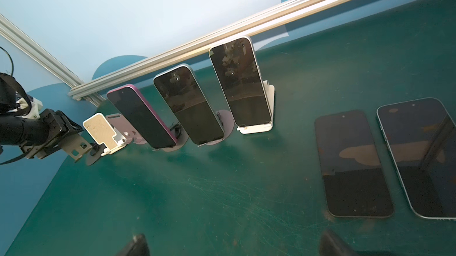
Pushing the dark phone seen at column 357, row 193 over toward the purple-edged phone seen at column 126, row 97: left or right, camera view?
left

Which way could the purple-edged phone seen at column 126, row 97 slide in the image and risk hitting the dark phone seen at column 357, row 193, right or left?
right

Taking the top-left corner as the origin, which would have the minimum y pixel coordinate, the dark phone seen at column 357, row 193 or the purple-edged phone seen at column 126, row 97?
the purple-edged phone

